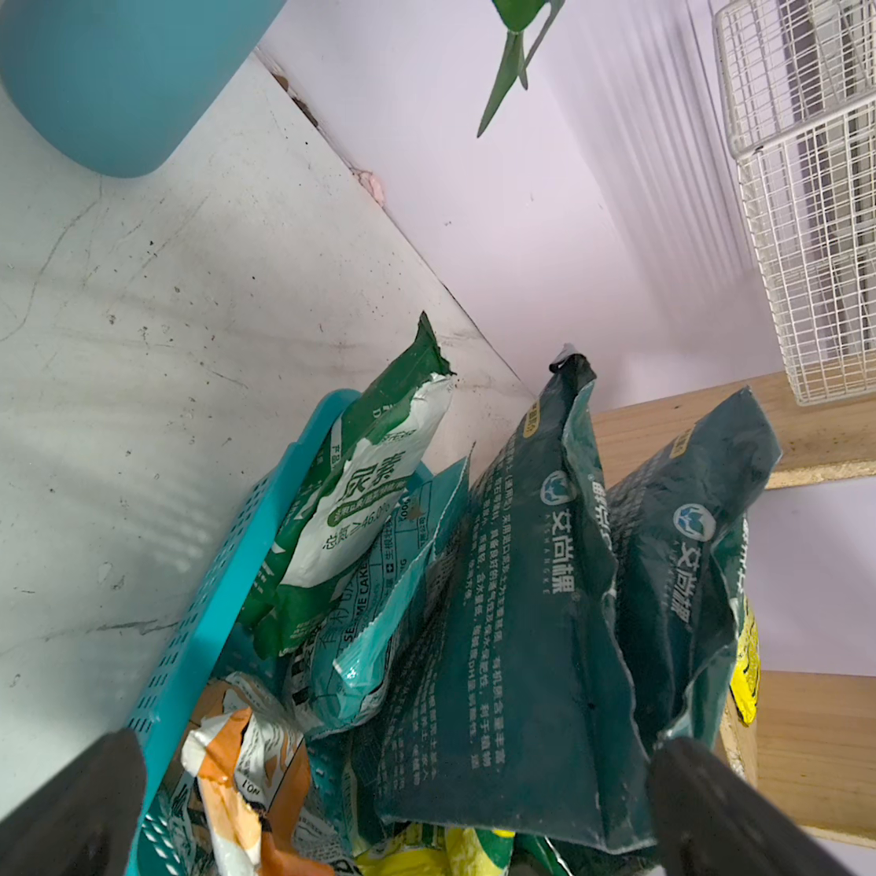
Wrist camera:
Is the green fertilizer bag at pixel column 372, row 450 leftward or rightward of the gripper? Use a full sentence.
To center on the green fertilizer bag at pixel column 372, row 450, the arm must translate left.
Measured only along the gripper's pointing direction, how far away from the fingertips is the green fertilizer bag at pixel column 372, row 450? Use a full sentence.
Looking down the gripper's axis, the fingertips are behind the green fertilizer bag at pixel column 372, row 450 by 6 inches.
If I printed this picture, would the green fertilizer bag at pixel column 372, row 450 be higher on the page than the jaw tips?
Yes.
